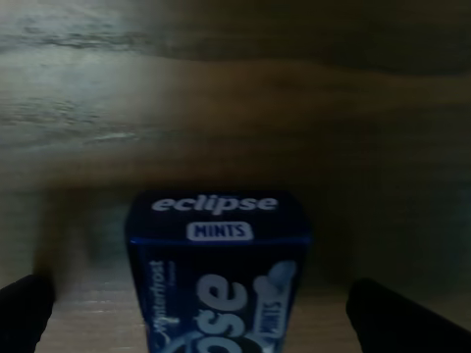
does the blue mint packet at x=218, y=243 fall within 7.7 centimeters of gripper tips Yep.
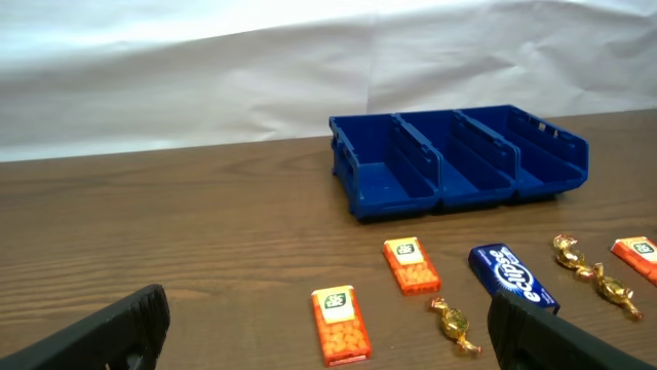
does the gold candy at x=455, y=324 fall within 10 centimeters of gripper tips Nope.
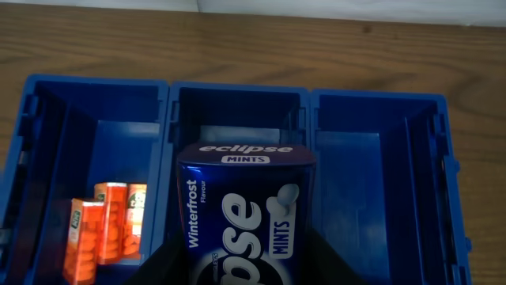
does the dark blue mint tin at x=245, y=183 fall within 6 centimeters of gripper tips Yep.
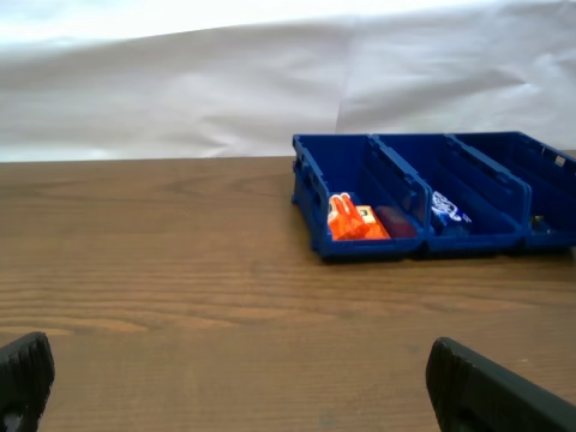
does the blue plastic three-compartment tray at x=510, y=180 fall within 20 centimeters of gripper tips Nope.
